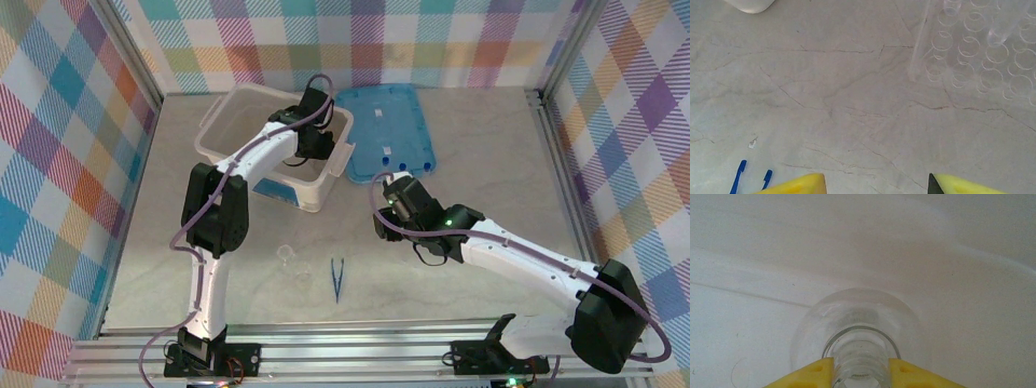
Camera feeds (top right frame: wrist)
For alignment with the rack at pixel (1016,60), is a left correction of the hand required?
No
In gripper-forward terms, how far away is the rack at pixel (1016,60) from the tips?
I'd say 13.9 centimetres.
